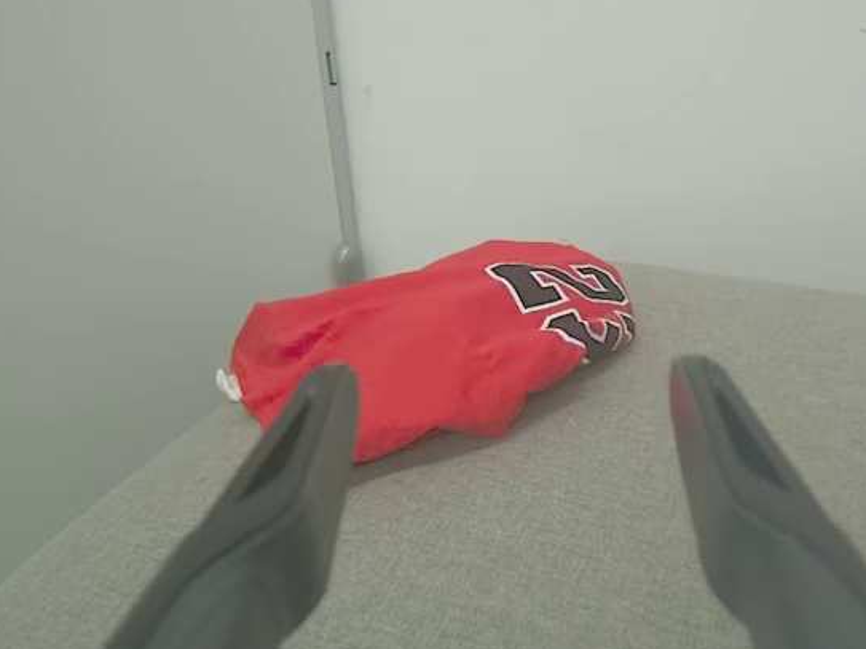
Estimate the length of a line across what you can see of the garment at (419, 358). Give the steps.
True size ≈ 22.2 cm
Edges: (245, 406), (631, 301)
Apparent size = √((631 - 245)² + (406 - 301)²) = 400 px
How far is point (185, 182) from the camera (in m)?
0.697
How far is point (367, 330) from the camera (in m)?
0.413
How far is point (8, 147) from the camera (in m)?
0.543
